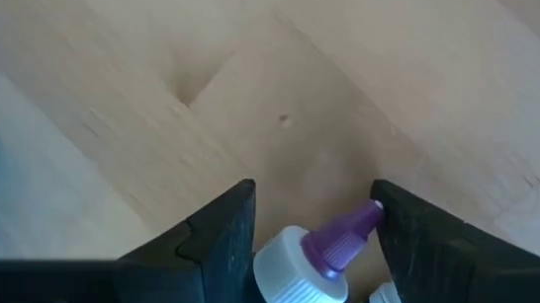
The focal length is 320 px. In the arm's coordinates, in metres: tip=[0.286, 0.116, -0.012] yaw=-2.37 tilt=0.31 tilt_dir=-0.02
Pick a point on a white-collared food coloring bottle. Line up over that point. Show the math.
White-collared food coloring bottle: pixel (313, 259)
Spot straight below the gripper: (317, 191)
Gap right in the picture ≈ 0.003 m
Gap up in the picture ≈ -0.008 m
Picture right, in the arm's axes = (cos(yaw), sin(yaw)) = (cos(-2.37), sin(-2.37)) = (-0.717, -0.697)
Picture up, in the arm's axes = (-sin(yaw), cos(yaw)) = (0.697, -0.717)
Move = gap right × picture right + gap up × picture up = 0.003 × (-0.717, -0.697) + (-0.008) × (0.697, -0.717) = (-0.008, 0.004) m
Goal = tip + move = (0.286, 0.116) + (-0.008, 0.004) = (0.278, 0.120) m
Length of the move = √((-0.008)² + 0.004²) = 0.009 m
Lined up already (within 0.02 m)? 0.009 < 0.02, so yes
